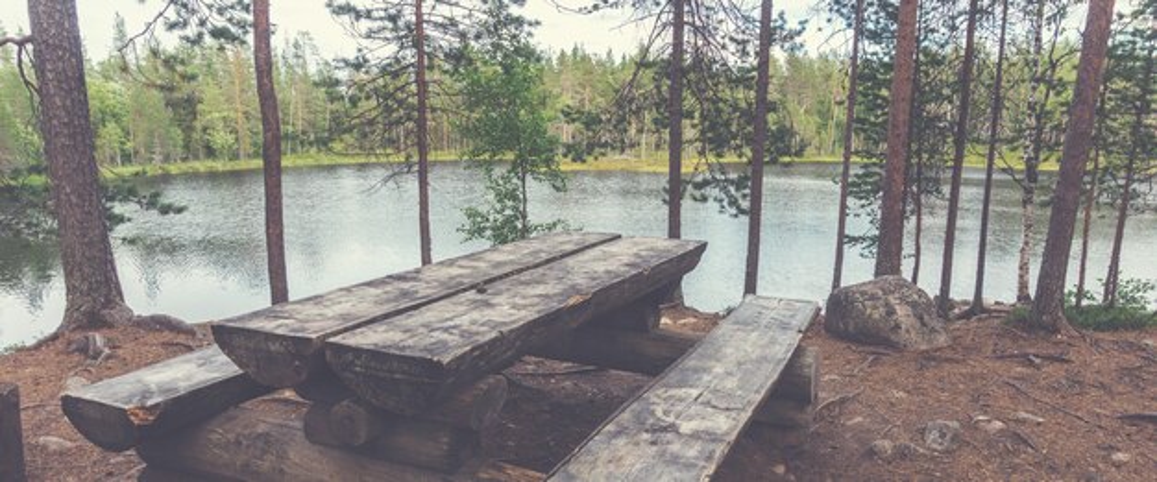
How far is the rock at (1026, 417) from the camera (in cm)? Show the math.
Opposite edges: (1011, 414), (1045, 421)
True size: about 27.6 cm
Size in the image = sqrt((1045 - 1011)^2 + (421 - 414)^2) = 35 px
Focal length: about 640 px
Distance = focal length * true size / size in the image = 640 * 27.6 / 35 = 504.7 cm
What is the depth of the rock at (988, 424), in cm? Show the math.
Opposite edges: (973, 418), (1006, 429)
True size: about 26.9 cm
Size in the image = sqrt((1006 - 973)^2 + (429 - 418)^2) = 35 px
Distance = focal length * true size / size in the image = 640 * 26.9 / 35 = 491.9 cm
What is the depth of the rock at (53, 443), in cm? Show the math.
Opposite edges: (35, 440), (75, 447)
True size: about 30.2 cm
Size in the image = sqrt((75 - 35)^2 + (447 - 440)^2) = 41 px
Distance = focal length * true size / size in the image = 640 * 30.2 / 41 = 471.4 cm
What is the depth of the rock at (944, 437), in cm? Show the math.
Opposite edges: (922, 433), (961, 432)
True size: about 29.0 cm
Size in the image = sqrt((961 - 922)^2 + (433 - 432)^2) = 39 px
Distance = focal length * true size / size in the image = 640 * 29.0 / 39 = 475.9 cm
